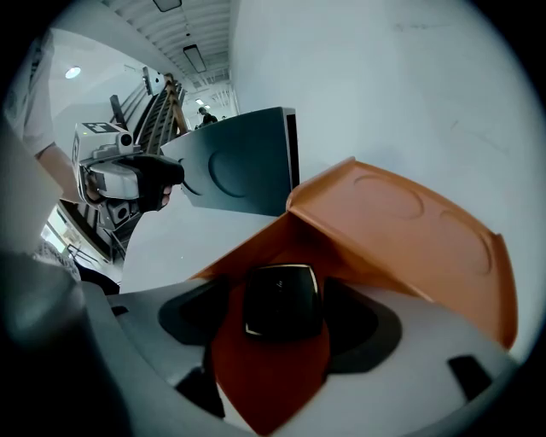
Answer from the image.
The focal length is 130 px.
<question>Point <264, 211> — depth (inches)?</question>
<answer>I'd say 8.2 inches.</answer>
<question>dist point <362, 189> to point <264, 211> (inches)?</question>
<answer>Roughly 5.5 inches in a straight line.</answer>
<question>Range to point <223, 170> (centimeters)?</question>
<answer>It's roughly 17.6 centimeters from the lens.</answer>
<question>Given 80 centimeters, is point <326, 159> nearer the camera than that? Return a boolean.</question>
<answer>True</answer>
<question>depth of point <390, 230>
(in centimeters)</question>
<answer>I'd estimate 7.9 centimeters.</answer>
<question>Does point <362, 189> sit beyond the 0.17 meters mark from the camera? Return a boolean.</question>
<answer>False</answer>
